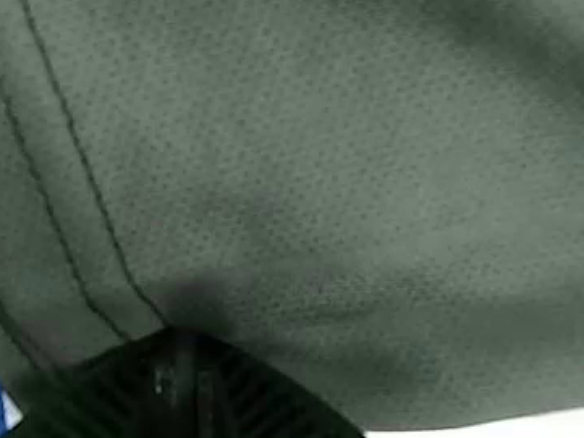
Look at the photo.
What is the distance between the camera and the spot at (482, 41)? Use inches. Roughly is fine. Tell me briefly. Along the camera's viewing axis, the spot at (482, 41) is 4 inches out.
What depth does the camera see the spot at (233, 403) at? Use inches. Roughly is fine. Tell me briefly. Along the camera's viewing axis, the spot at (233, 403) is 4 inches out.
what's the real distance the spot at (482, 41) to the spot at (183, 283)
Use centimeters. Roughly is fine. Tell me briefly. Between the spot at (482, 41) and the spot at (183, 283), the distance is 6 centimeters.
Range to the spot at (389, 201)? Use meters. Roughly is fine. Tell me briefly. The spot at (389, 201) appears at a camera distance of 0.11 meters.
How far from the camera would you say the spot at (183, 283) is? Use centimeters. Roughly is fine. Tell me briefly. In this image, the depth of the spot at (183, 283) is roughly 11 centimeters.
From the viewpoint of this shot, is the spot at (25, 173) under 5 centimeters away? no
